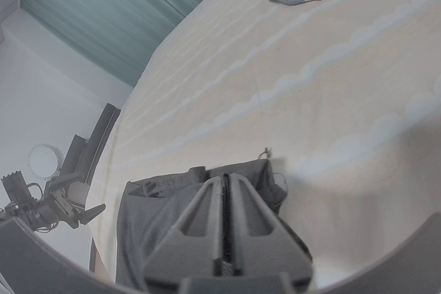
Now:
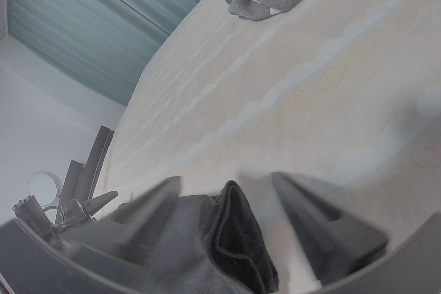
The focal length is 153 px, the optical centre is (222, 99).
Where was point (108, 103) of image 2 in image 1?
[116, 81]
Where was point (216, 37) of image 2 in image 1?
[244, 18]
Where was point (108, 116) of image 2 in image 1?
[115, 95]
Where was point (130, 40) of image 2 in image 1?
[144, 20]
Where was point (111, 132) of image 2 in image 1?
[117, 109]
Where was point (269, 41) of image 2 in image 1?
[304, 24]
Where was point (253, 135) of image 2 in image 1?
[289, 103]
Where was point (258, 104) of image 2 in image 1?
[295, 76]
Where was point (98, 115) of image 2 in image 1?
[105, 92]
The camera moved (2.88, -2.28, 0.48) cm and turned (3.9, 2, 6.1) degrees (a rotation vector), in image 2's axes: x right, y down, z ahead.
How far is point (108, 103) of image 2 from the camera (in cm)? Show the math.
Same point in image 1: (116, 81)
Lens distortion: too large to triangulate
Depth: about 212.0 cm
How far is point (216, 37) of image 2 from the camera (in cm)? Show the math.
Same point in image 1: (244, 18)
Lens distortion: too large to triangulate
Depth: about 29.0 cm
